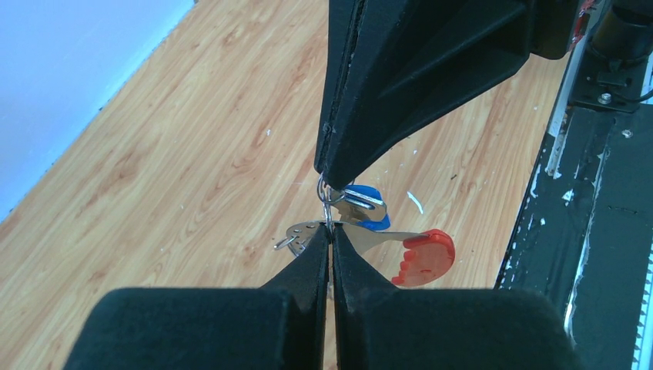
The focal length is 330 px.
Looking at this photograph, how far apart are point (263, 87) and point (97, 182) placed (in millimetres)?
311

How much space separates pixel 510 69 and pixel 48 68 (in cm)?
70.7

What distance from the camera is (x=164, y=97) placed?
593 mm

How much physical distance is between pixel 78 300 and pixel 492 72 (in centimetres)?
55.2

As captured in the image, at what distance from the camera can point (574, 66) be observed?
0.438 meters

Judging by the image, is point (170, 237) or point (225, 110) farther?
point (225, 110)

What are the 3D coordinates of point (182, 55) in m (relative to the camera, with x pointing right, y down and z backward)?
(-0.290, -0.255, -0.637)

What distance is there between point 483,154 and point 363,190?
12.70 inches

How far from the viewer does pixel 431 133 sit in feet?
1.451

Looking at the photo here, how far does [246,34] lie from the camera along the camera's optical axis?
623mm

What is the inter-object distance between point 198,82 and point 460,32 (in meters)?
0.585

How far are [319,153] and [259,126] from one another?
0.421 m

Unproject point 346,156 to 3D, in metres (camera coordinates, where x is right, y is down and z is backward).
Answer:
(0.005, -0.011, -0.109)

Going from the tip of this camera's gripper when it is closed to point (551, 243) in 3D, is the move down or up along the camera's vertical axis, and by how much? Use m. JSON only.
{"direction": "down", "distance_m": 0.041}

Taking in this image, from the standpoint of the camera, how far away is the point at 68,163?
569 mm

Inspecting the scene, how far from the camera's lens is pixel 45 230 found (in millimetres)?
512

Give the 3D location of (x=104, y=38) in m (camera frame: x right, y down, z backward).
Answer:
(-0.419, -0.275, -0.603)

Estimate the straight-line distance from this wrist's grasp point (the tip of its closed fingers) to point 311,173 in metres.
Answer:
0.309

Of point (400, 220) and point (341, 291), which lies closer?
point (341, 291)

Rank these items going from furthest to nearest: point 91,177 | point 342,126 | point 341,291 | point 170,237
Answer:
point 91,177 > point 170,237 > point 342,126 > point 341,291

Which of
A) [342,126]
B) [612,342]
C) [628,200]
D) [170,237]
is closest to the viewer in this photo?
[342,126]

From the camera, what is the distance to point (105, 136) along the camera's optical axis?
1.901ft

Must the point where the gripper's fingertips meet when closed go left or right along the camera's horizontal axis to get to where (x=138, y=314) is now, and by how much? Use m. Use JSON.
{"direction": "left", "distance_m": 0.018}

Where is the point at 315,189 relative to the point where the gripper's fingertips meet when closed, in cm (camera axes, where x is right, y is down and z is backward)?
(-2.2, -1.7, -29.2)

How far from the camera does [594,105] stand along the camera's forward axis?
404mm

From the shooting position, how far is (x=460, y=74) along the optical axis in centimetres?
11.4

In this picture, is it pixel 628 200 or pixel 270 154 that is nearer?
pixel 628 200
